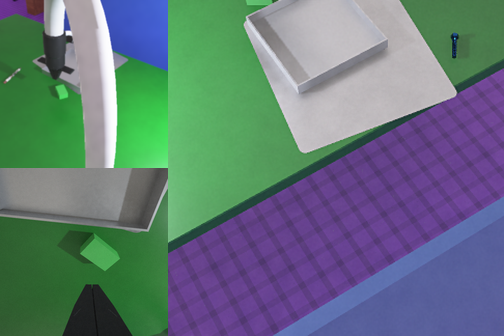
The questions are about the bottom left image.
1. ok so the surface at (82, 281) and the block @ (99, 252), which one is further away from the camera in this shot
The surface at (82, 281) lies farther out.
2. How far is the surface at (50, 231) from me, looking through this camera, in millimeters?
The depth is 161 mm.
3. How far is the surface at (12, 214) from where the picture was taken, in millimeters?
The surface at (12, 214) sits about 131 mm away.
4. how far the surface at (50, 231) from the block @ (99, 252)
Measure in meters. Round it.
Around 0.08 m, point to point.
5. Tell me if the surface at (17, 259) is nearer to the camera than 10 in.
Yes
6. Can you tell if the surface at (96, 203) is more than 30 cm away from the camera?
No
